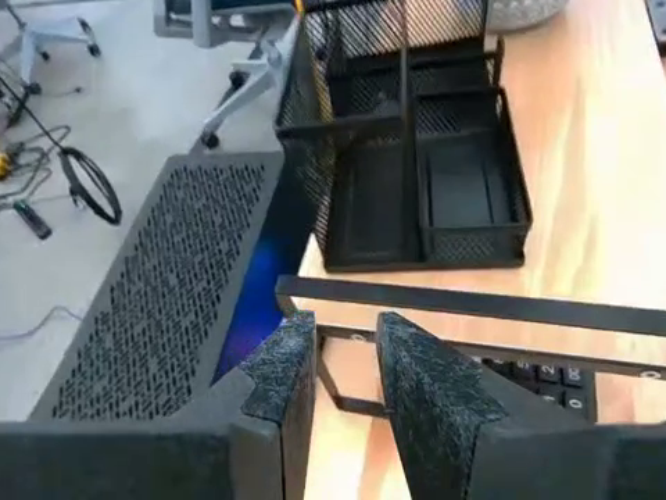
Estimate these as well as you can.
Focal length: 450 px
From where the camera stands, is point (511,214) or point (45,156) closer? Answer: Point (511,214)
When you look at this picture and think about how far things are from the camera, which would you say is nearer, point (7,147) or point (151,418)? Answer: Point (151,418)
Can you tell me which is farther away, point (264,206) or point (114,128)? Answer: Point (114,128)
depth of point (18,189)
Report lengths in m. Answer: Roughly 1.83 m
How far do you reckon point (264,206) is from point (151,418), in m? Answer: Roughly 0.35 m
